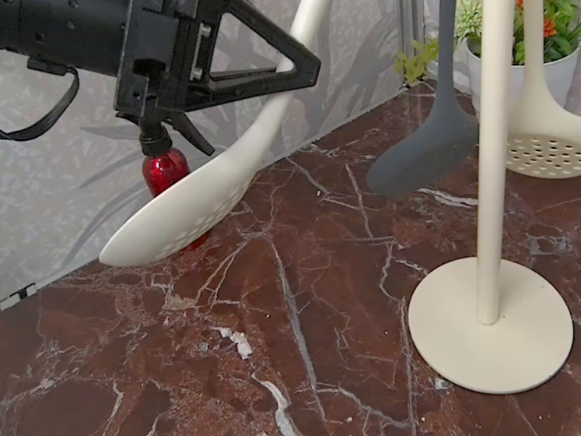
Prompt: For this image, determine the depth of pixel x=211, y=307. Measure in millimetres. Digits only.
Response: 546

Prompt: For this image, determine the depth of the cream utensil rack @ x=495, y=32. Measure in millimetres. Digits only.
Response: 307

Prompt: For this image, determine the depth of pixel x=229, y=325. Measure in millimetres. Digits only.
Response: 526

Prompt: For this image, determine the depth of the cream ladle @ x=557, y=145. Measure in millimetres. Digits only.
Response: 361

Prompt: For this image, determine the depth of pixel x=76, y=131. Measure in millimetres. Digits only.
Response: 649

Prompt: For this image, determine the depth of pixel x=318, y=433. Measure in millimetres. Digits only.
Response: 427

